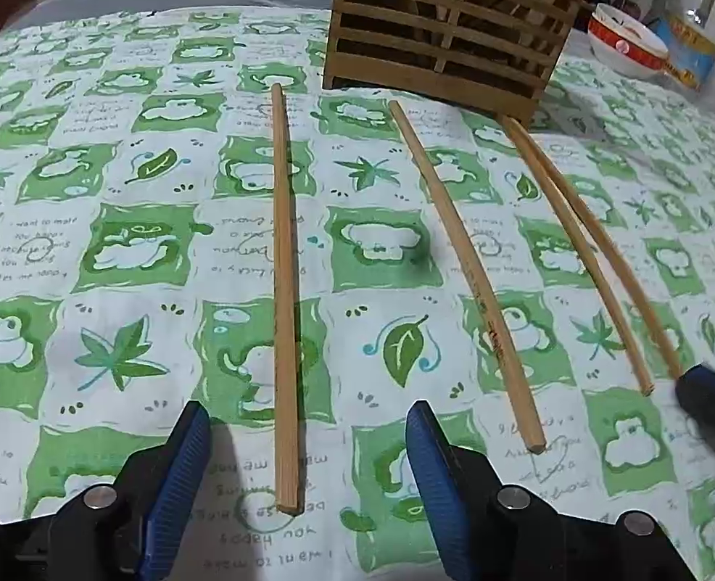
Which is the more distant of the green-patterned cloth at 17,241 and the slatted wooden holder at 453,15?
slatted wooden holder
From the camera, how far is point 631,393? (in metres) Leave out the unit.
0.16
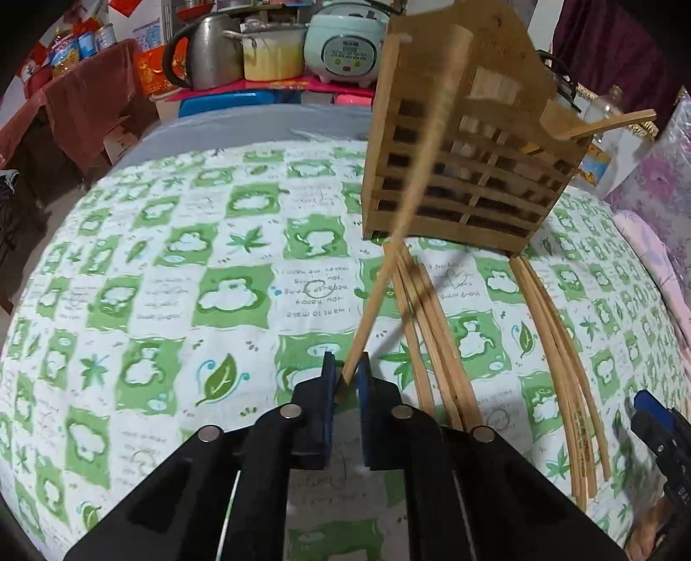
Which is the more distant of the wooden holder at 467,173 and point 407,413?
wooden holder at 467,173
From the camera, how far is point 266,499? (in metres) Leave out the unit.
0.04
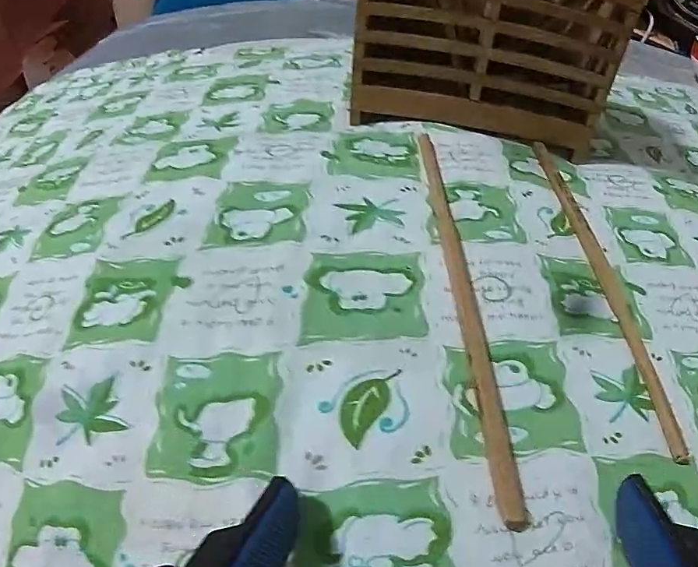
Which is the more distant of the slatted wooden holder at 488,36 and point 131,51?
point 131,51
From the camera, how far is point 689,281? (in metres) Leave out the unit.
0.18
